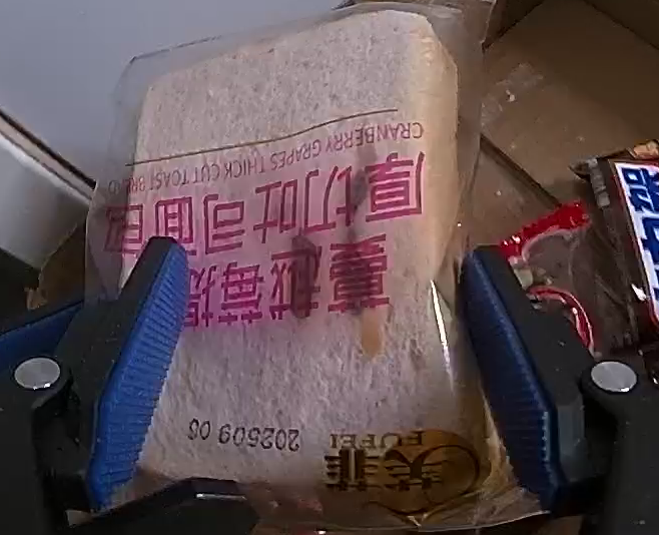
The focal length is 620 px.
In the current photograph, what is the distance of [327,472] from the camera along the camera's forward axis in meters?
0.10

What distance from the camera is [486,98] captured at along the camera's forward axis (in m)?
0.23

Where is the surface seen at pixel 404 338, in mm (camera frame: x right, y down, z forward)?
(11, 11, 95)

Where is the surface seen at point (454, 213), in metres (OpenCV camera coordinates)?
(0.021, -0.009, 0.103)

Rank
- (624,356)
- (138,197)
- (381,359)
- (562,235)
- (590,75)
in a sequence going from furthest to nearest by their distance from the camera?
(590,75), (562,235), (624,356), (138,197), (381,359)

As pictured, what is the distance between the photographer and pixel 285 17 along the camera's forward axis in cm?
19.6

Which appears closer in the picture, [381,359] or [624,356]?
[381,359]

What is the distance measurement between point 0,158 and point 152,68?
0.07m

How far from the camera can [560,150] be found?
206mm

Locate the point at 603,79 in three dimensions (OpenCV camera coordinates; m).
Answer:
(0.104, -0.066, 0.208)

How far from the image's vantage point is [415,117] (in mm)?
101

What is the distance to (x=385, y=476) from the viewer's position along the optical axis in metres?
0.10

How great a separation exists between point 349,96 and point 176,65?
53 millimetres

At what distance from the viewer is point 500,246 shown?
191 mm

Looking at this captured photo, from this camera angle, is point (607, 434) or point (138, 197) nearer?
point (607, 434)

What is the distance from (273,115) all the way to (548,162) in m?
0.13

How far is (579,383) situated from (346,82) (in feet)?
0.22

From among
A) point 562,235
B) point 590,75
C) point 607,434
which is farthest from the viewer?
point 590,75

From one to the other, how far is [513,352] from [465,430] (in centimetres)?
1.6

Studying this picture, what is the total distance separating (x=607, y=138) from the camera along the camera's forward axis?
0.20 m

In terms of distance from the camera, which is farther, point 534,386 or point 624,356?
point 624,356

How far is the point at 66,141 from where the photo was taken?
0.19 m

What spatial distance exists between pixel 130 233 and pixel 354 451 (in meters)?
0.07
